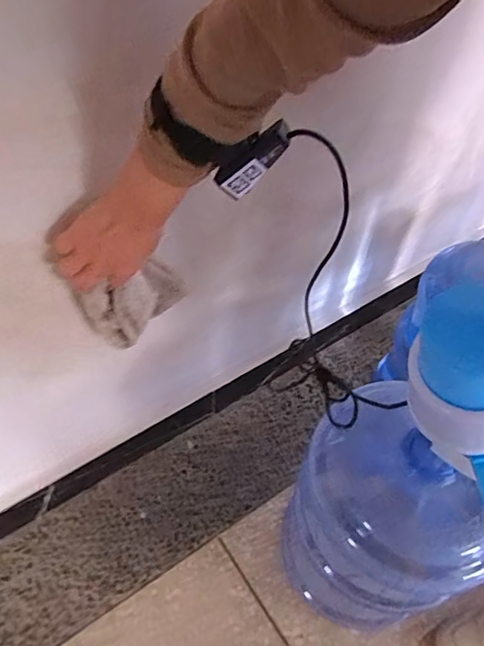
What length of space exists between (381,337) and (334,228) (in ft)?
1.35

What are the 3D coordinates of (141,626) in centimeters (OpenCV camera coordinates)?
(-15.3, 46.2, 78.3)

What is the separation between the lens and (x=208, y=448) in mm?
964

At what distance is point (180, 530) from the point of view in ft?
2.88

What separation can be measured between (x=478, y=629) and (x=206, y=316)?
62.4 centimetres

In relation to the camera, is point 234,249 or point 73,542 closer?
point 234,249

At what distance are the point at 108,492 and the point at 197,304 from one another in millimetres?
401

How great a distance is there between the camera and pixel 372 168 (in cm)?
75.8

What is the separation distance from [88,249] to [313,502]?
440 millimetres

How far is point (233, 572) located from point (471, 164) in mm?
833

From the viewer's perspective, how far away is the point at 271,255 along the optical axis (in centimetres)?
76.0

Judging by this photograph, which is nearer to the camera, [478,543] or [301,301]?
[478,543]

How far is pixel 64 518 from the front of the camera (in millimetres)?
875

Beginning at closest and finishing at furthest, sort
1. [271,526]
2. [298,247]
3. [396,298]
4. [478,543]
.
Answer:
1. [478,543]
2. [298,247]
3. [271,526]
4. [396,298]

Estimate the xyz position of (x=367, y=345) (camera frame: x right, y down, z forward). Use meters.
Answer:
(0.273, 0.049, 1.119)

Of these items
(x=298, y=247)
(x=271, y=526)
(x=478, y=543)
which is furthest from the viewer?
(x=271, y=526)

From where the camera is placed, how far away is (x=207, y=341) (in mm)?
831

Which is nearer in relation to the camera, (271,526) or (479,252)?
(479,252)

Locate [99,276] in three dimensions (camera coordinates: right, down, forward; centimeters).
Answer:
(-14.3, -4.7, 51.5)

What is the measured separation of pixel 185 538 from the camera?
34.17 inches

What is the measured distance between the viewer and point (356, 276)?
0.99 meters

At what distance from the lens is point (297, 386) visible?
1.04m

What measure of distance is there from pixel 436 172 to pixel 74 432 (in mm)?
737
